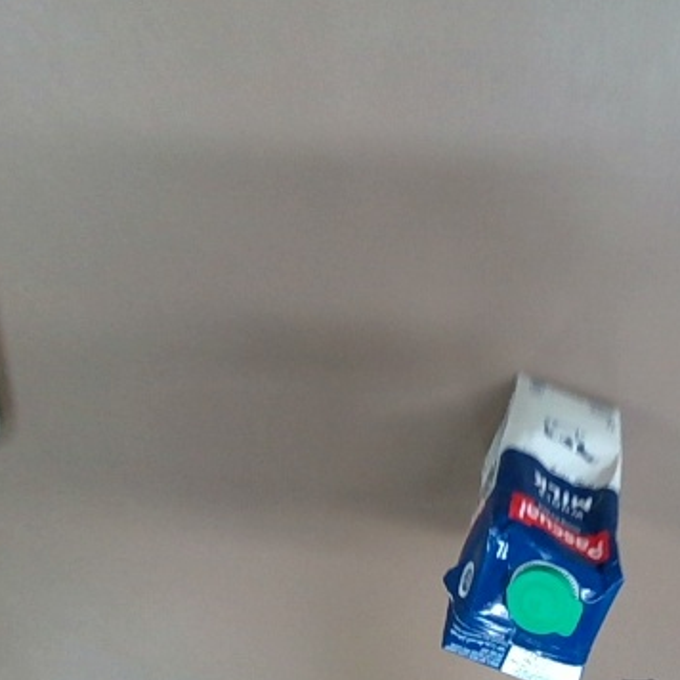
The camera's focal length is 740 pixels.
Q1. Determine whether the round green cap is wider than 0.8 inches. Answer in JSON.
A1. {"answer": true}

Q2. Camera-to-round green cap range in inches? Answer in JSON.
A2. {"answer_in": 13.5}

